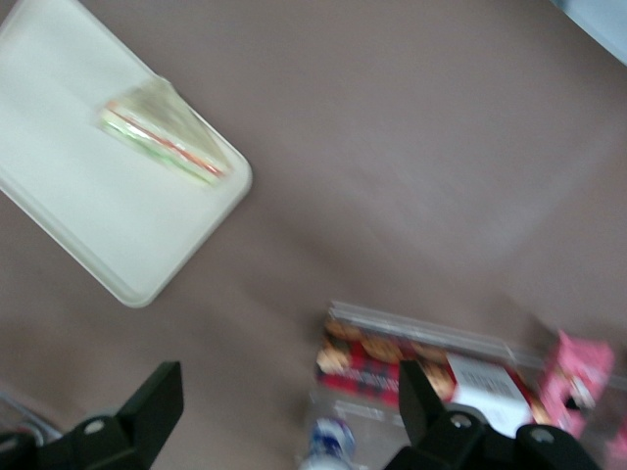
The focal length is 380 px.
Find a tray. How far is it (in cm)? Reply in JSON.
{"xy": [59, 166], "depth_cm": 51.8}
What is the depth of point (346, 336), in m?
0.438
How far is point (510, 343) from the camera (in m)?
0.481
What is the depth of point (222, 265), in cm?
51.1
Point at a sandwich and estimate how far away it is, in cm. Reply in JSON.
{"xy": [162, 144], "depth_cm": 42.5}
